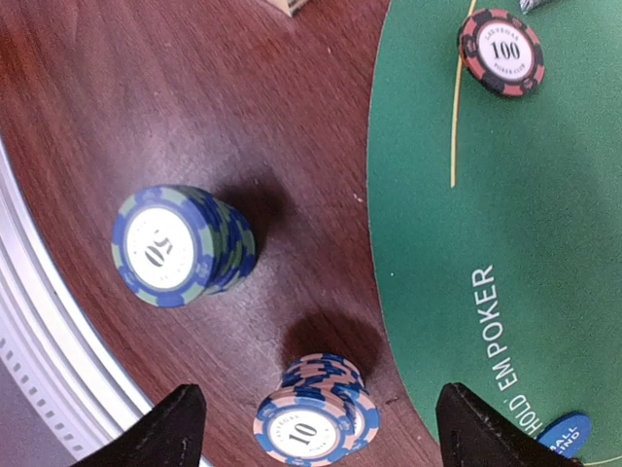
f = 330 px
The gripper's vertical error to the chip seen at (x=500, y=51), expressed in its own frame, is 11 centimeters up.
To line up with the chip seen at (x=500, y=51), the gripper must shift right.
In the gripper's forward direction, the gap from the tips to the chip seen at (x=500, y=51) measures 7 centimeters.
